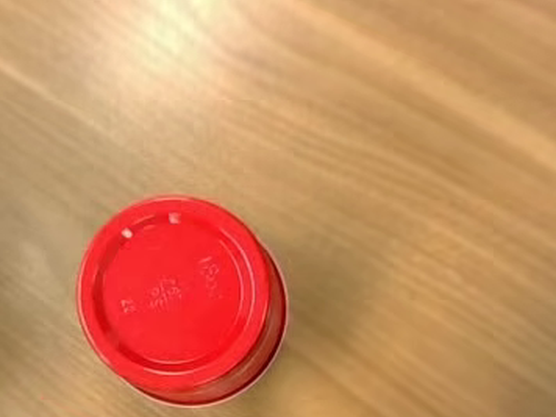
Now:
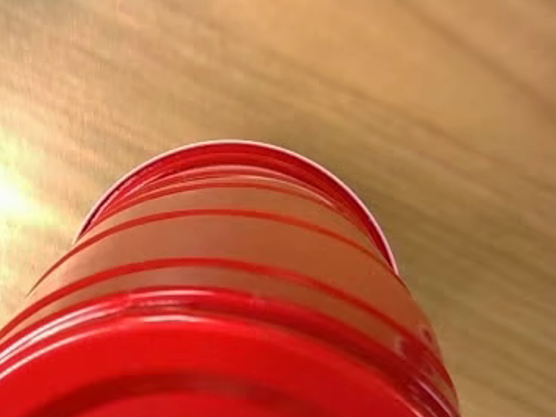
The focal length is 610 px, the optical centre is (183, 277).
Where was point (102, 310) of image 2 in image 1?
moved
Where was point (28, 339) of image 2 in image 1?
moved
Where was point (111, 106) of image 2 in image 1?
out of view
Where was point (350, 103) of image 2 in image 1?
out of view
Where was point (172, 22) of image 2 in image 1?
out of view
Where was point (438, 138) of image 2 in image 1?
out of view
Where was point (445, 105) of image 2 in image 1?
out of view
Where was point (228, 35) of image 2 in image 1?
out of view
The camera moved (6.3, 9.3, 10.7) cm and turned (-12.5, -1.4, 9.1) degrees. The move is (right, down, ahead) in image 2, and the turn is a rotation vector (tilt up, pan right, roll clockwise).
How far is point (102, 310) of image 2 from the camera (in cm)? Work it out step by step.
Same point in image 1: it moved, so can't triangulate
Estimated depth ≈ 5.9 cm
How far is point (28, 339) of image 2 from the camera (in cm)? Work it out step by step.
Same point in image 1: it moved, so can't triangulate
Estimated depth ≈ 6.0 cm
